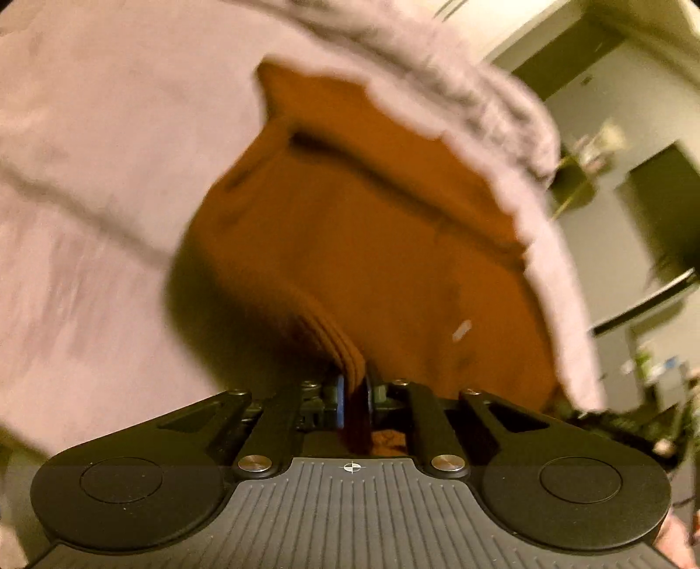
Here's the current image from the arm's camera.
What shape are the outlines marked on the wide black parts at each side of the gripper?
The outlines are oval, like circles seen at an angle.
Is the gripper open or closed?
Closed on some fabric
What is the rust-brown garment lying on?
The rust-brown garment is lying on a pale pinkish bed cover.
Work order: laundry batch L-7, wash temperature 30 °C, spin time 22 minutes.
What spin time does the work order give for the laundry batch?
The work order gives a spin time of 22 minutes.
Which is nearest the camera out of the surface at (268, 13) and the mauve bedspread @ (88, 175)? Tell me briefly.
The closer one is the mauve bedspread @ (88, 175).
